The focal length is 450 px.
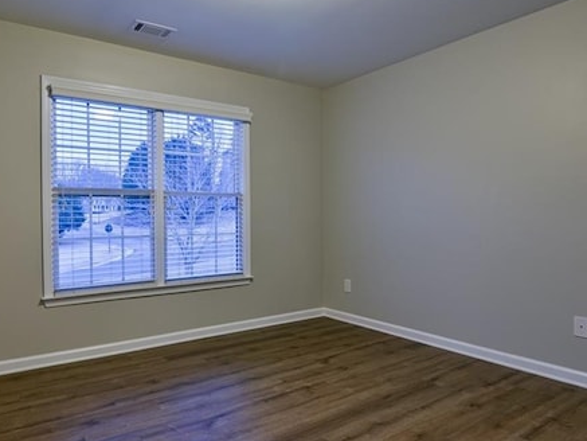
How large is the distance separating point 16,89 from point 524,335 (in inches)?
154

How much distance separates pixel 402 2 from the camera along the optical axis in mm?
2878

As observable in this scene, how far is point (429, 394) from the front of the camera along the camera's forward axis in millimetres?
2743

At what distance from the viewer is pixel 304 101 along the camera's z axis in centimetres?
463

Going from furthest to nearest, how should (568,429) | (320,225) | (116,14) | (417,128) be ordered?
1. (320,225)
2. (417,128)
3. (116,14)
4. (568,429)

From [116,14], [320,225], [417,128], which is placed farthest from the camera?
[320,225]

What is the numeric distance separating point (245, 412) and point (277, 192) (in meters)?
2.38

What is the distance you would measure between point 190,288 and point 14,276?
1345mm

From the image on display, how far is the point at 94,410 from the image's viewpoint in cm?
241

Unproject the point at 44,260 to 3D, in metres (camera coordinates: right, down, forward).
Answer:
(-1.78, 0.28, 3.08)

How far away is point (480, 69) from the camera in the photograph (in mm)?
3424

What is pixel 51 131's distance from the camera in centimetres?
311

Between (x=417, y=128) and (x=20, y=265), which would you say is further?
(x=417, y=128)

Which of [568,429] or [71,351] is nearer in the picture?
[568,429]

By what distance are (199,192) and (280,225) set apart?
3.02 ft

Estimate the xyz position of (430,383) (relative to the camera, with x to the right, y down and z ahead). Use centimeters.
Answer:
(87, 104, 292)

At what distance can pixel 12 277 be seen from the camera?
9.74ft

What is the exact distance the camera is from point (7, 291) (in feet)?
9.68

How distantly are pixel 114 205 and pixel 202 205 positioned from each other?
30.7 inches

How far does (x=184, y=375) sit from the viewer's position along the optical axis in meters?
2.97

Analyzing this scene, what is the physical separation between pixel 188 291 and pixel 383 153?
7.02ft

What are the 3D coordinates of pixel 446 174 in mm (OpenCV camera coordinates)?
(1213, -369, 3665)

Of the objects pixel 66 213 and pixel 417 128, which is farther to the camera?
pixel 417 128
